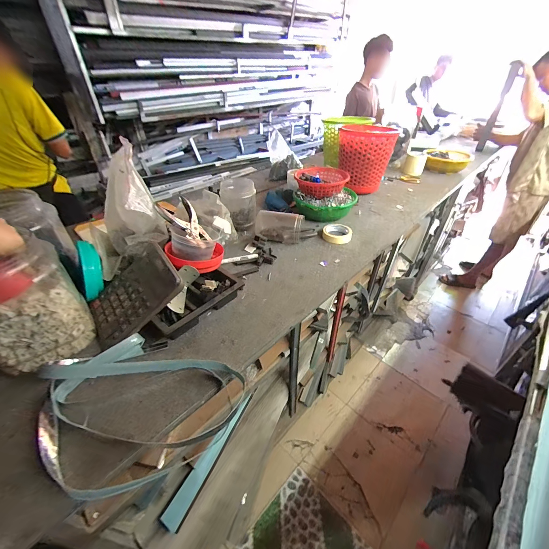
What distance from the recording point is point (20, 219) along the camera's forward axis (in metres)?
0.54

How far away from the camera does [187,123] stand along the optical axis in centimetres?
247.7

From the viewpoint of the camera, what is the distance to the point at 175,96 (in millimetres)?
2126

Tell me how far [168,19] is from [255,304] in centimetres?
231.9

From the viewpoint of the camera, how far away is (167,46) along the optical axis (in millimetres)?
1900

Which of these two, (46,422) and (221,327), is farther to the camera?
(221,327)

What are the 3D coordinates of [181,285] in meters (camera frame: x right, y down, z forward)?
(-0.189, 0.023, 0.527)

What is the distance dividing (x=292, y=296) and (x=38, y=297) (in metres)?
0.50

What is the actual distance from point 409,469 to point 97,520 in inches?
53.87

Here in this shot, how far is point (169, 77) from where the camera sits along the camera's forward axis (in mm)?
2053

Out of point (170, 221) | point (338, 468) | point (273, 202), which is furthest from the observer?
point (338, 468)

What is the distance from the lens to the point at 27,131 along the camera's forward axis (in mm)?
1171

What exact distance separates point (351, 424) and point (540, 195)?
2154mm

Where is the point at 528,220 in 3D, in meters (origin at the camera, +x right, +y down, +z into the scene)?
(1.977, -0.420, 2.028)

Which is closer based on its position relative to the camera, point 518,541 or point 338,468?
point 518,541

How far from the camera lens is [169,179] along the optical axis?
2.15 meters

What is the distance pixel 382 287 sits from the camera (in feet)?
4.44

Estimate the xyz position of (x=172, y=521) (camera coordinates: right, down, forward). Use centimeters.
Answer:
(-28.2, 68.4, 71.9)

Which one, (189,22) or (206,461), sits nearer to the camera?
(206,461)

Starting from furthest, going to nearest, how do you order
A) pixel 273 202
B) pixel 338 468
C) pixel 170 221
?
1. pixel 338 468
2. pixel 273 202
3. pixel 170 221

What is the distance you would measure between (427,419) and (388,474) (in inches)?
17.01

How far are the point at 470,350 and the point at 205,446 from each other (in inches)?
79.35

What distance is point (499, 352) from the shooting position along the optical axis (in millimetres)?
1859
